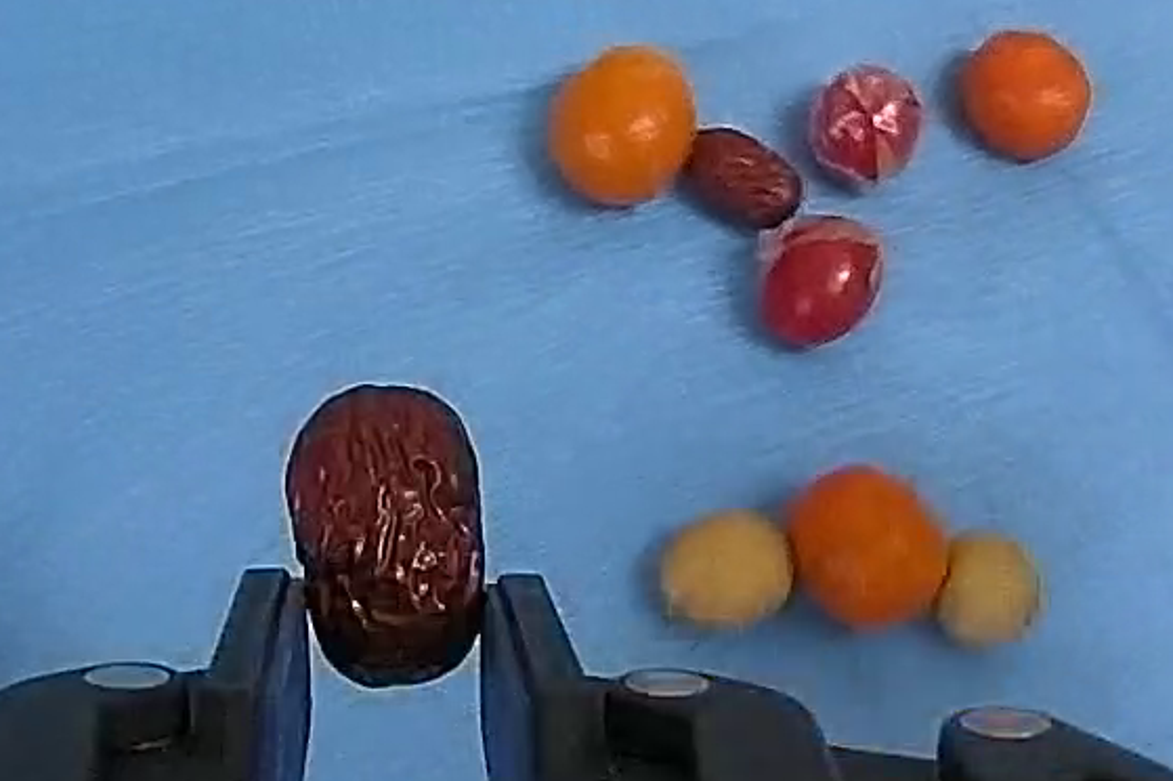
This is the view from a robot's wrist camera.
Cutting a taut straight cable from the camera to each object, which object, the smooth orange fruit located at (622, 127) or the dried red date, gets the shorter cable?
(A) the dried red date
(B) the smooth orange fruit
A
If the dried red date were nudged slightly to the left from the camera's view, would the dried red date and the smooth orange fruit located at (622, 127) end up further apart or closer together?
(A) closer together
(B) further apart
B
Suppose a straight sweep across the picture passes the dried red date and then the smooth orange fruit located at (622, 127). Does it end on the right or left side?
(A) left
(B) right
B
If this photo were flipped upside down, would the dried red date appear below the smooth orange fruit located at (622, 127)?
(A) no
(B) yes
A
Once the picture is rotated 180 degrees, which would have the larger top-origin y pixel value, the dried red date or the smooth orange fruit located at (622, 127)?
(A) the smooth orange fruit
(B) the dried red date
A
